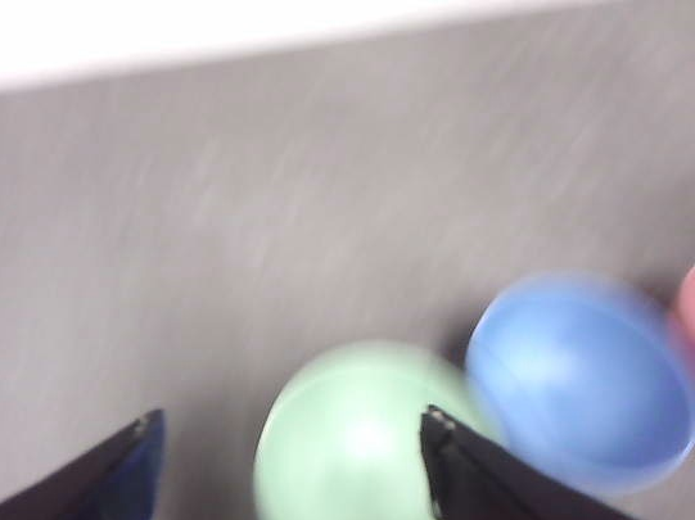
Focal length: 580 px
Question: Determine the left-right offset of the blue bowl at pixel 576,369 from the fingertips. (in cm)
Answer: right: 22.3

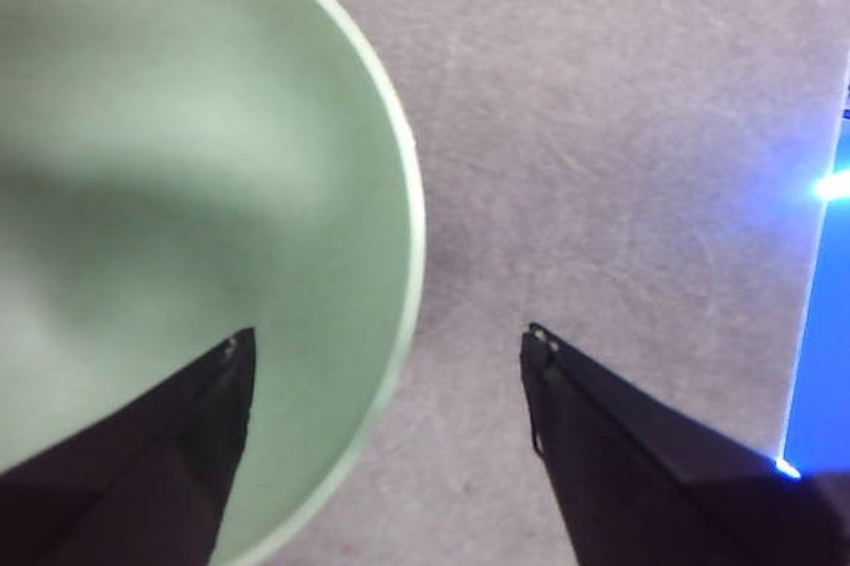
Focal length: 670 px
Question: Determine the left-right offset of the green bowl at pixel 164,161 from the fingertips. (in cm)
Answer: left: 7.8

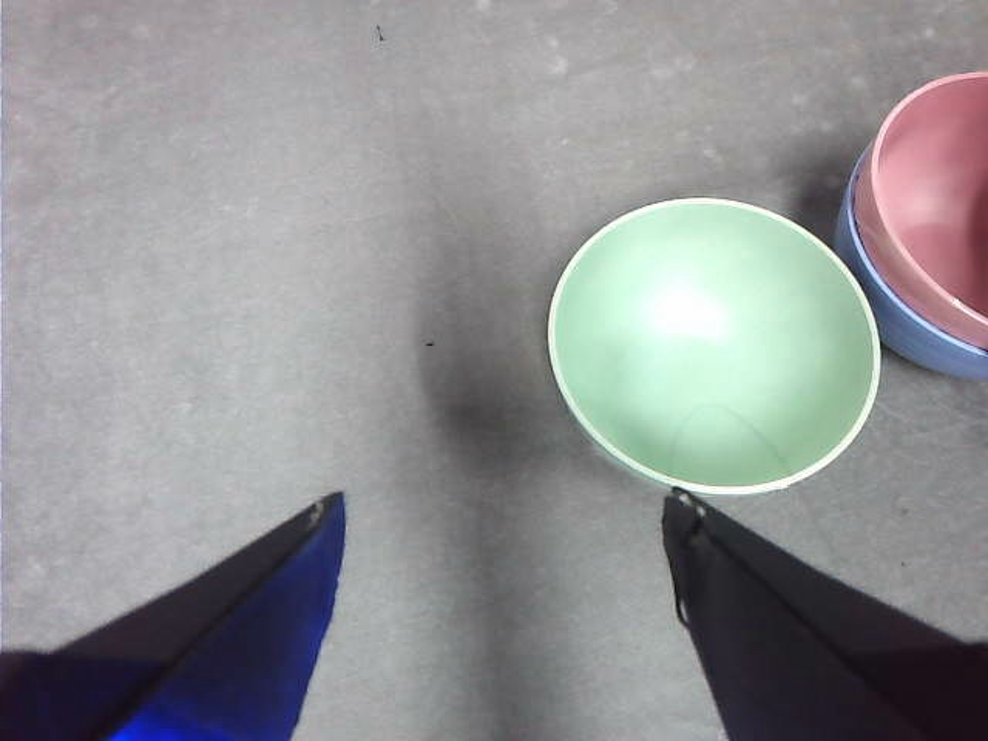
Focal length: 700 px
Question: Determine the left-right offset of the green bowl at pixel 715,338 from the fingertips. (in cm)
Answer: right: 11.8

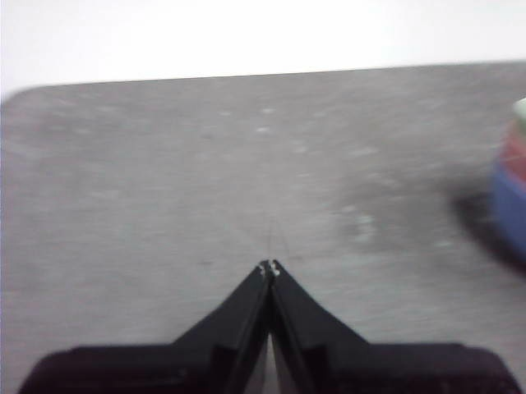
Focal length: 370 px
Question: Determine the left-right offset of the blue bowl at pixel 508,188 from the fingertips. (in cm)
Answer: right: 17.1

